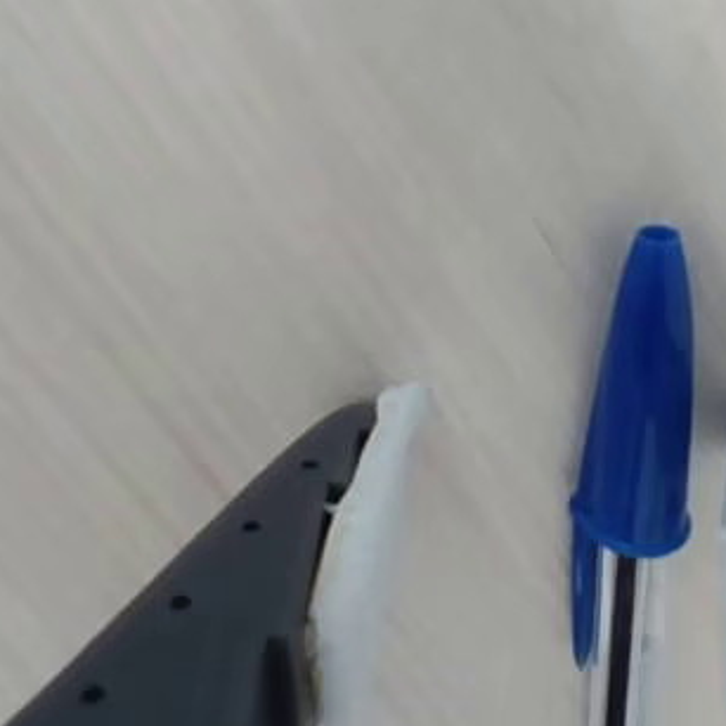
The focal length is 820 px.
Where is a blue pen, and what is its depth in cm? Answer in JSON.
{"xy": [608, 561], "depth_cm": 12.3}
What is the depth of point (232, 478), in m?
0.13
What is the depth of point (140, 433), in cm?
13.2
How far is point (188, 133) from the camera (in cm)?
11.7
